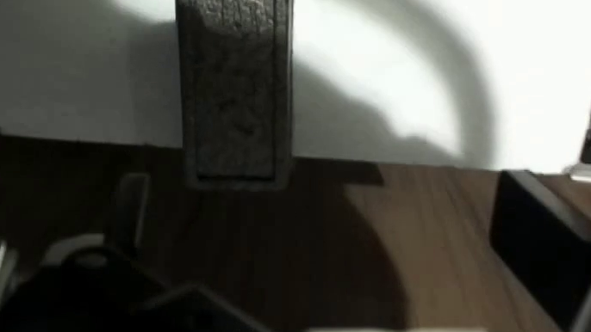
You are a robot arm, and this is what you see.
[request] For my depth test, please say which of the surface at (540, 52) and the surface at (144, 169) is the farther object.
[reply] the surface at (144, 169)
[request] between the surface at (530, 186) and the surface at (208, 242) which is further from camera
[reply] the surface at (208, 242)
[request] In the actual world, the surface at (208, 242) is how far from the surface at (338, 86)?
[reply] roughly 27.8 centimeters
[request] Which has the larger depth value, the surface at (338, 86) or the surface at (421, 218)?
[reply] the surface at (421, 218)
